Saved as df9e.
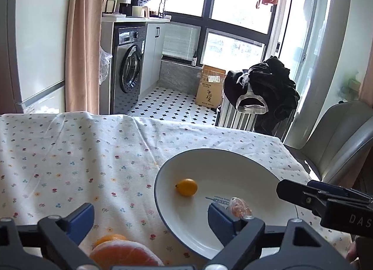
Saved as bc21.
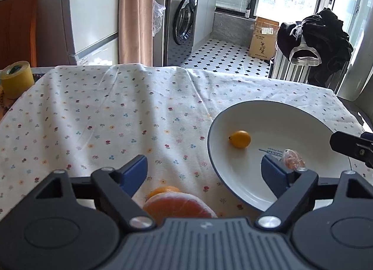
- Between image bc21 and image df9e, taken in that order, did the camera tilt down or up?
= up
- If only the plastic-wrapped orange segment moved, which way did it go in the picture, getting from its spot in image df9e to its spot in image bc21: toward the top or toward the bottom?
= toward the top
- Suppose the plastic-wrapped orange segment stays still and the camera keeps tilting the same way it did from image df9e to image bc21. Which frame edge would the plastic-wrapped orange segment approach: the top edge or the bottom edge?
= the top edge
